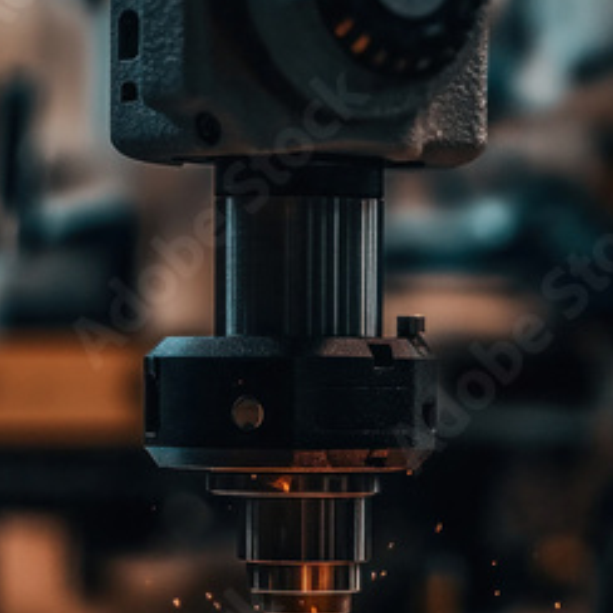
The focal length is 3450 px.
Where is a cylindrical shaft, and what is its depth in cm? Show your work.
Pixel: (302, 260)
Edge pixels: (217, 310), (380, 212)
Apparent span = √((380 − 217)² + (310 − 212)²) = 190 px
Physical span ≈ 6.7 cm
Depth = focal length × physical span ÷ apparent span = 3450 × 6.7 ÷ 190 = 121.7 cm
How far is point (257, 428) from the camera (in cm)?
119.2
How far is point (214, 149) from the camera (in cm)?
120.4
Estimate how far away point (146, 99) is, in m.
1.21
